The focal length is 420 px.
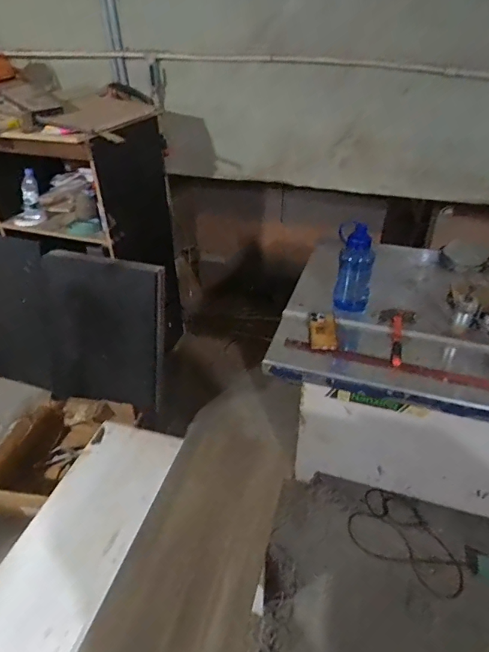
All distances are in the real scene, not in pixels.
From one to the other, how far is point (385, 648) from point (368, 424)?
681mm

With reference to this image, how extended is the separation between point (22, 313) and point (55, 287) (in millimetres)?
285

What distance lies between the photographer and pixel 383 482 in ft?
5.143

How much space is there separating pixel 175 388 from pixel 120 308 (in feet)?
1.540

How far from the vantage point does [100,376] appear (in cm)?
218.7

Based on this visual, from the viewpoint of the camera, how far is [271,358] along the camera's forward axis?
3.793ft

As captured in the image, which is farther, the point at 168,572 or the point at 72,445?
the point at 72,445

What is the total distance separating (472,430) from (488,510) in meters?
0.346

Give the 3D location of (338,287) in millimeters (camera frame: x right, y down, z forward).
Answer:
(311, -128, 1392)

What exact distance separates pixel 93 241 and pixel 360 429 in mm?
1384

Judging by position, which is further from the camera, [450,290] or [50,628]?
[450,290]

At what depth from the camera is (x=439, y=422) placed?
1.343 meters

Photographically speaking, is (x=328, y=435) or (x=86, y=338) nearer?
(x=328, y=435)

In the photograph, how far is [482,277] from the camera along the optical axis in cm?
137.7

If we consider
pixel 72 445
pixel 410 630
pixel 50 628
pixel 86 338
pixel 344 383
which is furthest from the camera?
pixel 86 338

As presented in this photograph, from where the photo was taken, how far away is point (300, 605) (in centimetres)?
135.5

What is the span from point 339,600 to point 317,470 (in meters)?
0.444

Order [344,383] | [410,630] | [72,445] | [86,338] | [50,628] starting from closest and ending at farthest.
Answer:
[50,628] < [344,383] < [410,630] < [72,445] < [86,338]

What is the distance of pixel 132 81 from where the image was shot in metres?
1.968

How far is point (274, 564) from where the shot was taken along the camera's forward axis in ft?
4.549

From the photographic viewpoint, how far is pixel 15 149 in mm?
1683

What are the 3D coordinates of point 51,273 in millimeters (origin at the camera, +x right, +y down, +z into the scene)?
(-950, -258, 2066)

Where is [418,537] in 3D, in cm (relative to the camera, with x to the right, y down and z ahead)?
(63.7, 77.3, 153.6)
